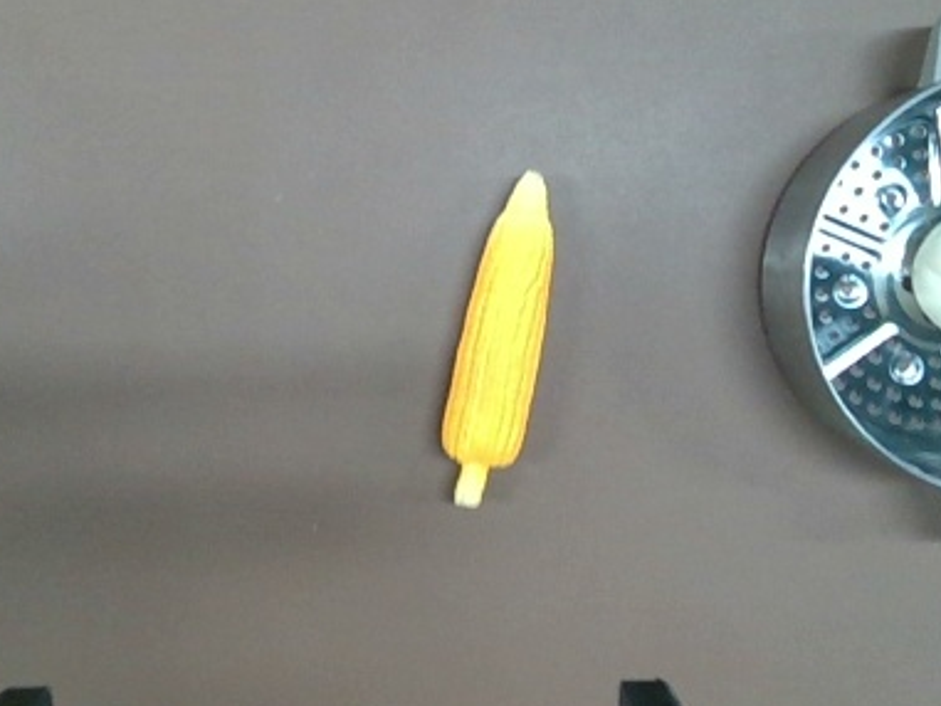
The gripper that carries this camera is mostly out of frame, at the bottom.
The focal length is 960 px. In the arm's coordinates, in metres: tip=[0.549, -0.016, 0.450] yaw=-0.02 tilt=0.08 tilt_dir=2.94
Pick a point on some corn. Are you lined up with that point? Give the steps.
Corn: at (492, 369)
Going straight down, the gripper lands at: (437, 370)
Error right in the picture ~ 0.035 m
Error up in the picture ~ 0.005 m
Picture right, in the arm's axes = (cos(yaw), sin(yaw)) = (cos(-0.02), sin(-0.02)) = (1.000, -0.020)
Picture up, in the arm's axes = (-sin(yaw), cos(yaw)) = (0.020, 1.000)
Move = error right * picture right + error up * picture up = 0.035 * (1.000, -0.020) + 0.005 * (0.020, 1.000) = (0.035, 0.004) m
New position = tip + move = (0.549, -0.016) + (0.035, 0.004) = (0.584, -0.012) m
Length of the move = sqrt(0.035**2 + 0.004**2) = 0.035 m
Lined up (within 0.02 m)? 0.035 >= 0.02, so no
